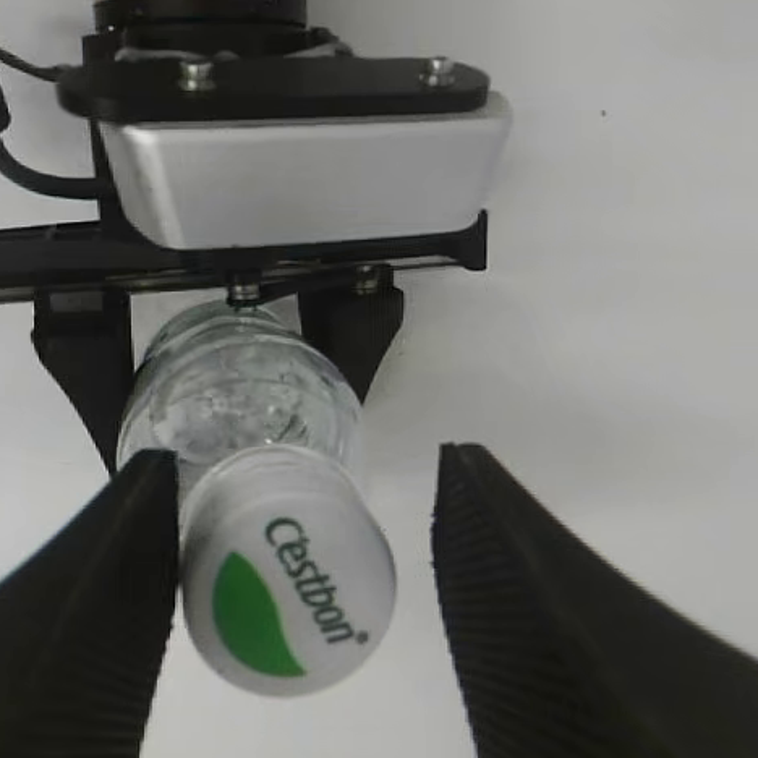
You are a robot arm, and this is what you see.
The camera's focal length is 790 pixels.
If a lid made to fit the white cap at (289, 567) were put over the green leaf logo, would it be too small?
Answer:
no
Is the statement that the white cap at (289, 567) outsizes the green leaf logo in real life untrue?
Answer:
no
